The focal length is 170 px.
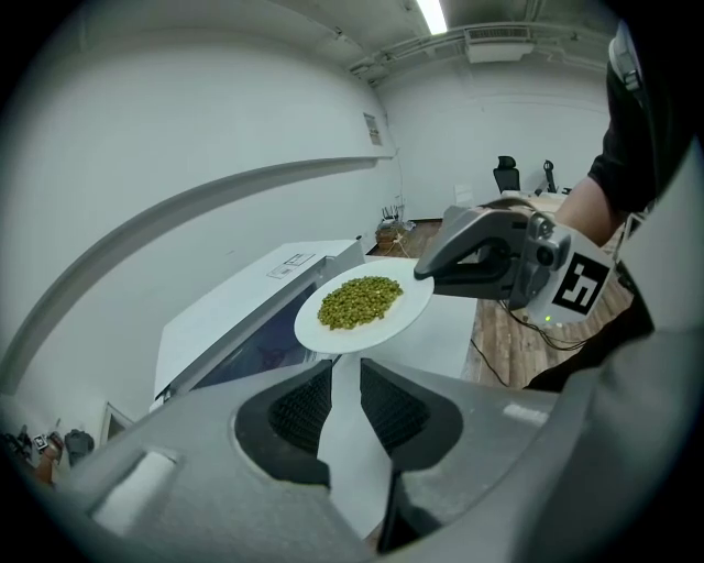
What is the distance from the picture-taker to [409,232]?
3.054m

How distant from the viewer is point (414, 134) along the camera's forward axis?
236.4 centimetres

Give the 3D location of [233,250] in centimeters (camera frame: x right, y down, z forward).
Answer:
(-85.7, -22.3, 111.3)

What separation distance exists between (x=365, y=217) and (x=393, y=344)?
2.318 metres

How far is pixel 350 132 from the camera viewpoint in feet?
5.729

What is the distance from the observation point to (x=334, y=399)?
0.318 meters

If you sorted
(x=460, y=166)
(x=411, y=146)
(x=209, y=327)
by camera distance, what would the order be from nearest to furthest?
(x=209, y=327) < (x=460, y=166) < (x=411, y=146)

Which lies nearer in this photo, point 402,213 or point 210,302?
point 210,302

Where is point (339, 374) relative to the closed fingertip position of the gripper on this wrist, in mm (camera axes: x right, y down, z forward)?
(-26, 176, 259)

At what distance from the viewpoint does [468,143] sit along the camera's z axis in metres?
1.975

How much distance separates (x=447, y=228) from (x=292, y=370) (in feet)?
0.543

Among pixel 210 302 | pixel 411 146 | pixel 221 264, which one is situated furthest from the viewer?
pixel 411 146

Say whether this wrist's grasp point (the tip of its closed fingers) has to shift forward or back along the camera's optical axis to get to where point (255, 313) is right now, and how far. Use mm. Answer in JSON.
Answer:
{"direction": "forward", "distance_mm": 115}

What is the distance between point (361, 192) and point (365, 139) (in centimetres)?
84.1

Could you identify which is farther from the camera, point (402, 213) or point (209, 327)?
point (402, 213)

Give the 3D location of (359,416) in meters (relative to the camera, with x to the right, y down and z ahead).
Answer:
(0.025, 0.274, 0.276)

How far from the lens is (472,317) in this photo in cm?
37.9

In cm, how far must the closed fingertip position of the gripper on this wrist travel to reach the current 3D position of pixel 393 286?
7.7

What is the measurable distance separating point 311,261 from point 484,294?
0.902ft

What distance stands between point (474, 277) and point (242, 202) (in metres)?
1.471

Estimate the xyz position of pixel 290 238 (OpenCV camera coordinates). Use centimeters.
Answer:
(-52.6, -39.2, 150.1)

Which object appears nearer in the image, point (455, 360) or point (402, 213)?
point (455, 360)

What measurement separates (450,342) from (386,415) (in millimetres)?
366

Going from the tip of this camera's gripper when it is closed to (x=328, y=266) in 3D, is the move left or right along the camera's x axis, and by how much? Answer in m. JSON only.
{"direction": "left", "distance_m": 0.044}

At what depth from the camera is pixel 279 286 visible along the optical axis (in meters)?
0.261

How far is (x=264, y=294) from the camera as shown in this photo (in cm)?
25.4

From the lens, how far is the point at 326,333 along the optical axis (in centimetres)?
13.9
